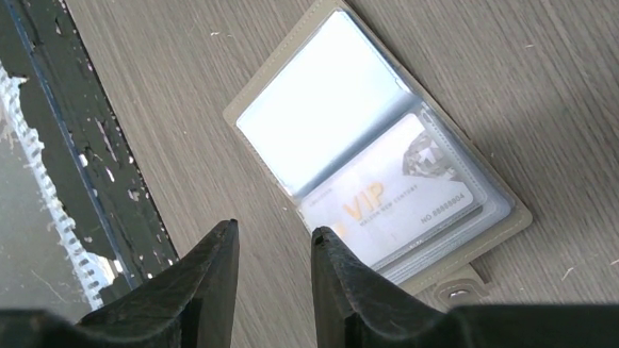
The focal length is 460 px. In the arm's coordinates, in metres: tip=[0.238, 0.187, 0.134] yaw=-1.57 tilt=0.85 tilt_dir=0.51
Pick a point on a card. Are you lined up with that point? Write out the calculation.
Card: pixel (395, 196)
Where the gripper would land, going straight down: (376, 184)
Error right in the picture ≈ 0.011 m
Error up in the picture ≈ -0.005 m
Picture right, in the arm's axes = (cos(yaw), sin(yaw)) = (cos(-1.57), sin(-1.57)) = (0.001, -1.000)
Picture up, in the arm's axes = (-sin(yaw), cos(yaw)) = (1.000, 0.001)
Move = error right × picture right + error up × picture up = 0.011 × (0.001, -1.000) + (-0.005) × (1.000, 0.001) = (-0.005, -0.011) m
Target = tip + move = (0.238, 0.187) + (-0.005, -0.011) = (0.233, 0.176) m
Distance to move = √((-0.005)² + (-0.011)²) = 0.012 m
Lined up (within 0.02 m)? 0.012 < 0.02, so yes
